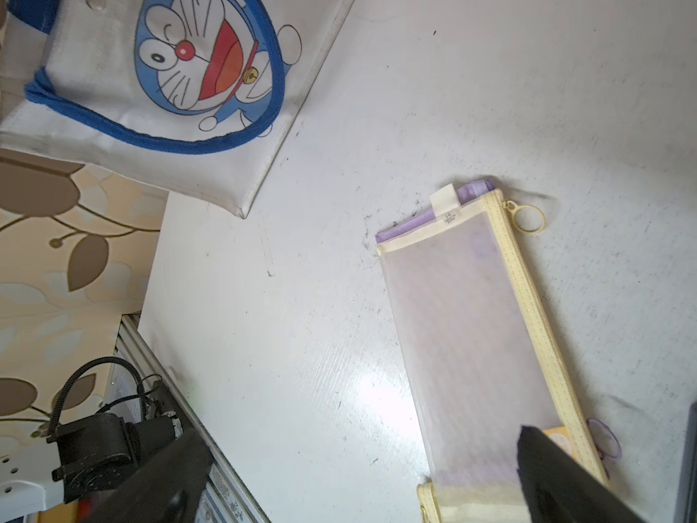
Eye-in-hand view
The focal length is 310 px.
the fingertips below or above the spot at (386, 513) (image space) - above
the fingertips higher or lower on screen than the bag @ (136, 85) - lower
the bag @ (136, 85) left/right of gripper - left
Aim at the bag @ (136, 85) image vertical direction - up
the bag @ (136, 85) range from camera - 27.0 cm
